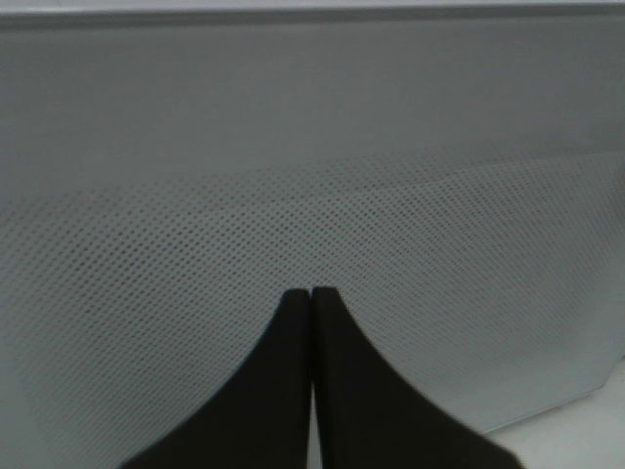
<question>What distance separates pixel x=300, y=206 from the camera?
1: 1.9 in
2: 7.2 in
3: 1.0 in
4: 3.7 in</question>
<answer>2</answer>
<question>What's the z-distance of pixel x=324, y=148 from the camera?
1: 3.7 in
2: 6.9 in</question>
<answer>2</answer>
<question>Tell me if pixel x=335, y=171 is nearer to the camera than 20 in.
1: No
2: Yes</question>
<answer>2</answer>
